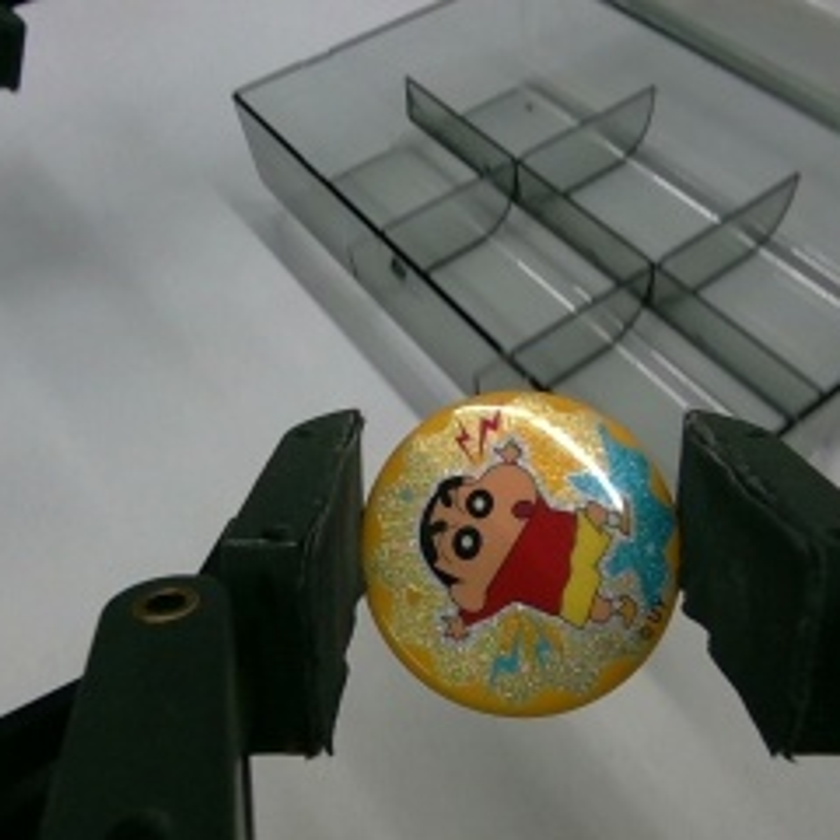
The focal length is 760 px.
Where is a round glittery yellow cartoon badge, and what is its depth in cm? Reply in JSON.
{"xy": [519, 523], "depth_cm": 8.7}
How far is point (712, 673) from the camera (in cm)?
16.7
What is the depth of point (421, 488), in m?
0.090
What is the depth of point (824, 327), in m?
0.218
